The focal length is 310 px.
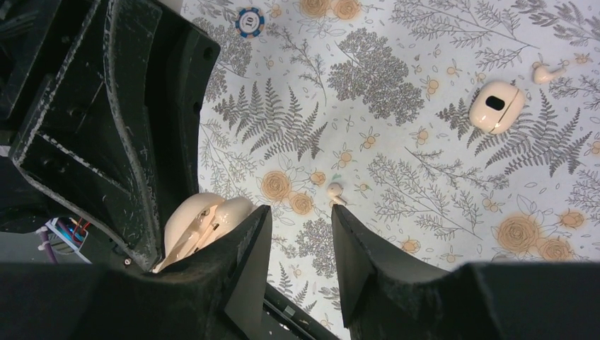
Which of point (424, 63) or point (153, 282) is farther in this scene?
point (424, 63)

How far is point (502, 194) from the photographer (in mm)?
347

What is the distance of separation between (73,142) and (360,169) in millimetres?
296

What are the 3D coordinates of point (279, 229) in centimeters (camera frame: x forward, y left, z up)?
(40.5, 3.1, -7.3)

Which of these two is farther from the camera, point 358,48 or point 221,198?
point 358,48

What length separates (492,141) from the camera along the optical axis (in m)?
0.35

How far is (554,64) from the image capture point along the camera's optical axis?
1.088ft

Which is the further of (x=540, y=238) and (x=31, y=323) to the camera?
(x=540, y=238)

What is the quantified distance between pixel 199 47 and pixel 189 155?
6.0cm

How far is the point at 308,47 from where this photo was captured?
0.39 meters

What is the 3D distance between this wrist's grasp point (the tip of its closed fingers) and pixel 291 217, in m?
0.25

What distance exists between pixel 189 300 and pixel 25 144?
5.75 inches

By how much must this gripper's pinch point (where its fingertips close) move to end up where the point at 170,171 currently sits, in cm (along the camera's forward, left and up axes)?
(1.7, 7.2, 2.0)

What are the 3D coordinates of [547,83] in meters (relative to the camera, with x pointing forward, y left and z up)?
(0.333, -0.269, 0.099)

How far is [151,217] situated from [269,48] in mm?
317

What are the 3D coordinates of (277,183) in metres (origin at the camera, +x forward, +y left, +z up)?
(0.403, 0.034, -0.013)

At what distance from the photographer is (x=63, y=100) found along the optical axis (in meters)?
0.14

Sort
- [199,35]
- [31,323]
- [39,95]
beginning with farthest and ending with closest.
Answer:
[199,35] > [39,95] > [31,323]

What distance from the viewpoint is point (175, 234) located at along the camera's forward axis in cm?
14.1

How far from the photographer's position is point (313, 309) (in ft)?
1.31

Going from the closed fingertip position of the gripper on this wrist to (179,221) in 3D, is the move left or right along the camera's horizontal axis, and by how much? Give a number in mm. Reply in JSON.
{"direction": "left", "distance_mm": 56}

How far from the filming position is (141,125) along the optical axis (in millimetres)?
141

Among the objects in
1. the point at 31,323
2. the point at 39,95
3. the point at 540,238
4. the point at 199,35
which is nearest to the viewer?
the point at 31,323

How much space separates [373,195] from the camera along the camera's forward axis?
377 millimetres

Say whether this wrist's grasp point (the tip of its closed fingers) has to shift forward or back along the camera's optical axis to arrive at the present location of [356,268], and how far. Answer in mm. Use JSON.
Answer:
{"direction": "back", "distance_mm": 66}

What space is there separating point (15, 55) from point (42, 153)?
5.5 cm

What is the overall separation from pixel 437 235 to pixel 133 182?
334mm
